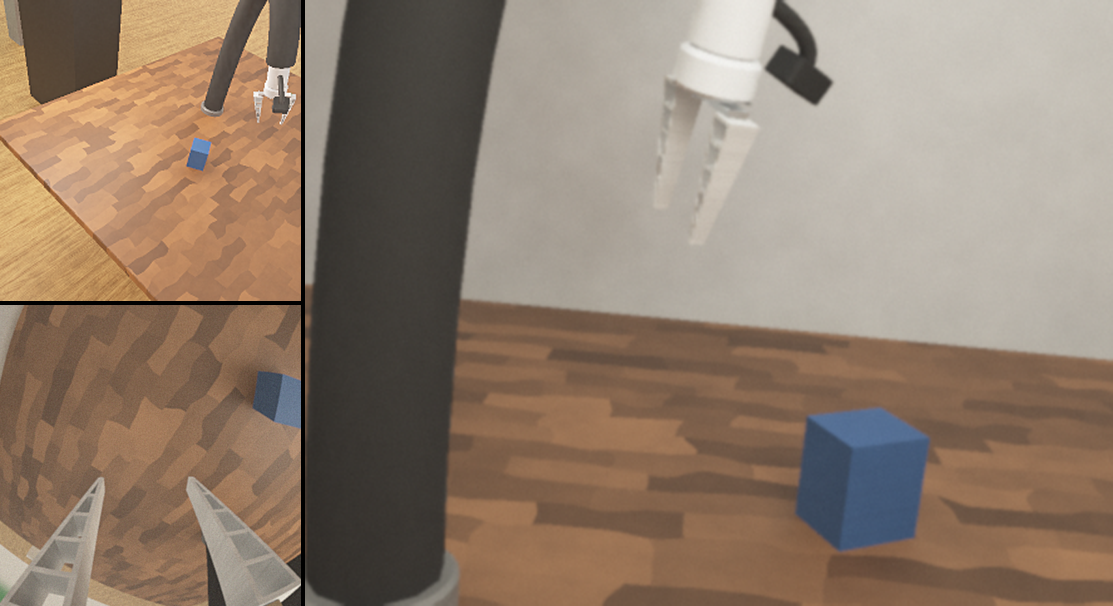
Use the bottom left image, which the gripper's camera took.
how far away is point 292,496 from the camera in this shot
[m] 0.321 metres
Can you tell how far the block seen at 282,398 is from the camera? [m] 0.177 metres
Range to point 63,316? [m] 0.214 metres
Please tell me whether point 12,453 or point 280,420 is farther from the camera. point 12,453
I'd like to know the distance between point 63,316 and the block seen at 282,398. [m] 0.350 metres
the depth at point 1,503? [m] 0.481 metres
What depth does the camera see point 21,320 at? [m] 0.213 metres
